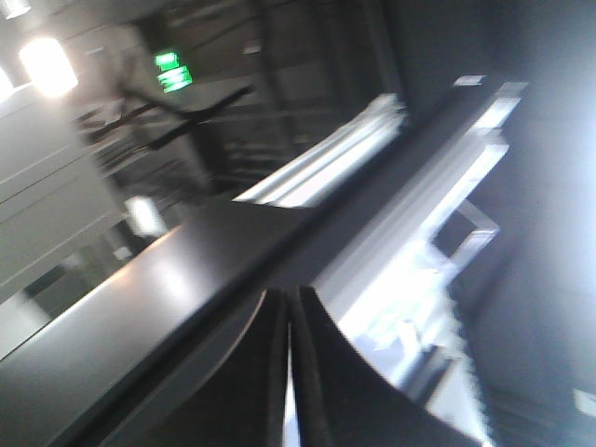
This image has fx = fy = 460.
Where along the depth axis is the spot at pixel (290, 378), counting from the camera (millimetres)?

Approximately 110 mm

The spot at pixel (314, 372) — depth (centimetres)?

Approximately 7.8 cm

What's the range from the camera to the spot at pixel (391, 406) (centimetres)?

Approximately 6.6 cm

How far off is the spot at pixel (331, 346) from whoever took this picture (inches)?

Approximately 3.4 in

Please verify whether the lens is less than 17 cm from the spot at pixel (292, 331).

Yep

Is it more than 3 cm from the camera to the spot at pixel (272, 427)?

Yep

